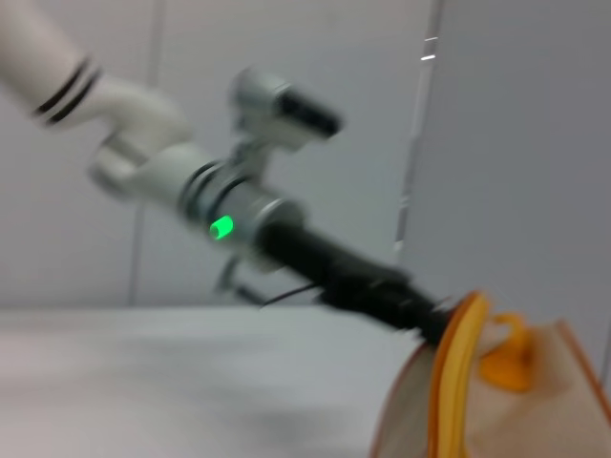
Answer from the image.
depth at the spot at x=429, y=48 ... 95 cm
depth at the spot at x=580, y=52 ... 74 cm
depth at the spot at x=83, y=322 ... 77 cm
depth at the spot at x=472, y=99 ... 89 cm
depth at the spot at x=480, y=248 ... 86 cm
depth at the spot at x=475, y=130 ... 88 cm
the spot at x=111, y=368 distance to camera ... 65 cm
